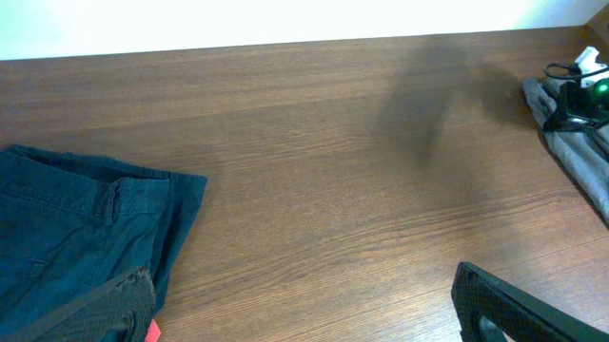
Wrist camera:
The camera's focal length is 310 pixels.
Question: If the gripper moves 6 centimeters in the direction it points, is it still short of the stitched welt pocket, or not?
Answer: yes

Question: so is the stitched welt pocket left of the tool tip or what
Answer: yes

